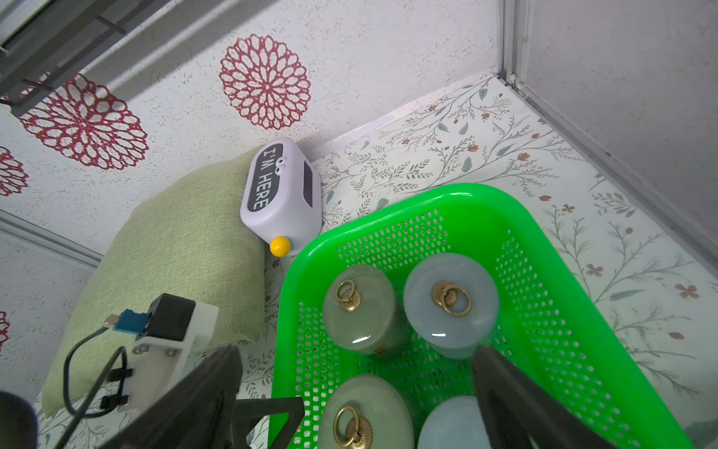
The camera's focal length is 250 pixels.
### I want to add a text label beside the small yellow ball at (x=280, y=247) on its side away from the gripper. Should it go to the left or right of the small yellow ball at (x=280, y=247)?
(a) right
(b) left
b

### Which direction, left or right, do you sweep the small yellow ball at (x=280, y=247) to get it farther from the gripper, as the camera sees it?
(a) left
(b) right
a

